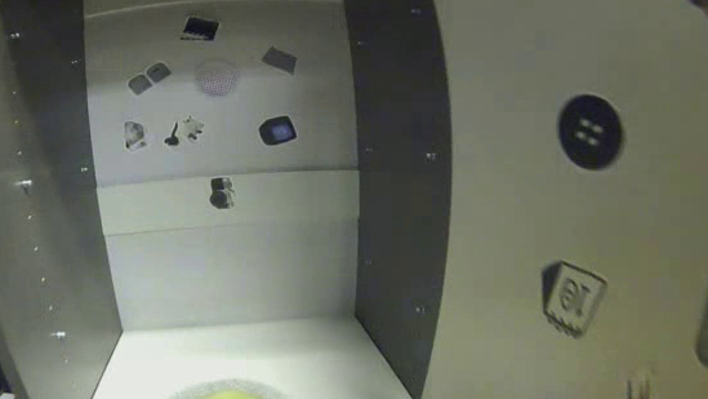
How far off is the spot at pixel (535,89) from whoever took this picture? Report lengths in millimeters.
228 millimeters

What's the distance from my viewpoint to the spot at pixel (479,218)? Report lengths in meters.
0.296 meters

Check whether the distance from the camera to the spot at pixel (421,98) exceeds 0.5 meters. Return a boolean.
false

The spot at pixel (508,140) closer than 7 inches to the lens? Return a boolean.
false

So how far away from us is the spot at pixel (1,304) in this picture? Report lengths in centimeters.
21.6 centimeters

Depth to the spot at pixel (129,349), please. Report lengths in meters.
0.471 meters

